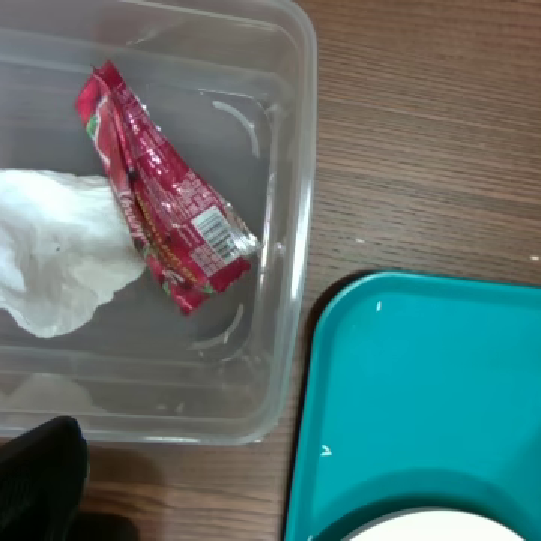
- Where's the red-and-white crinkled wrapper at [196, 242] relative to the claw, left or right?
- left
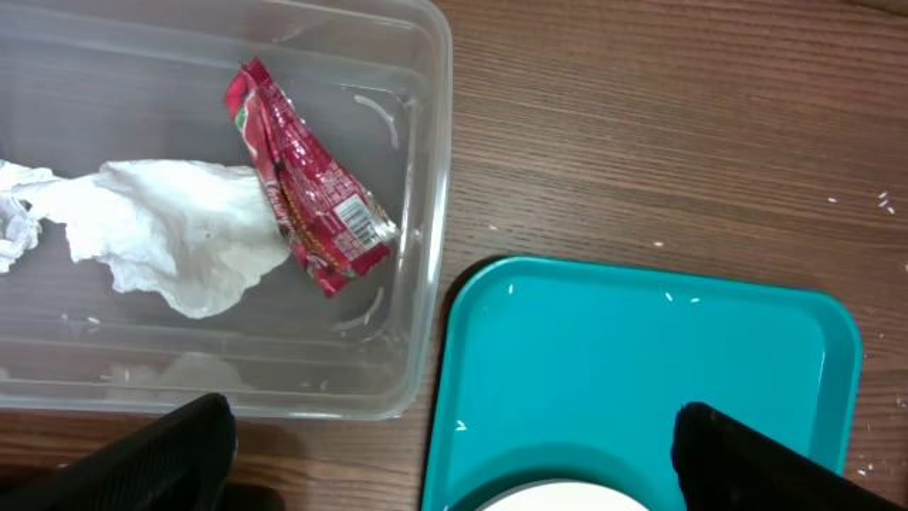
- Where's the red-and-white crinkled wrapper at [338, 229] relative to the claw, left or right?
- left
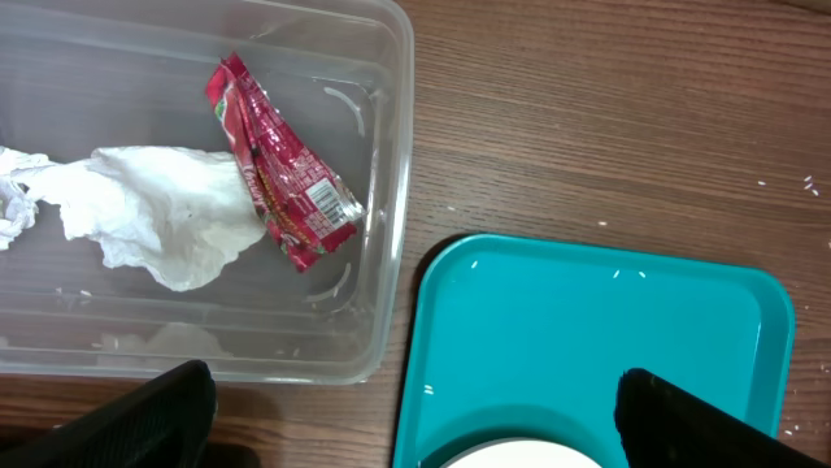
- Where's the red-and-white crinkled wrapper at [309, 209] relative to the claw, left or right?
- left
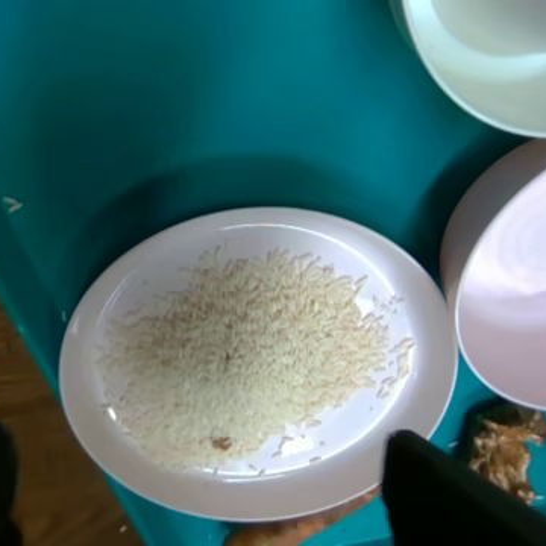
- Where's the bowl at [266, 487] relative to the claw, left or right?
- right
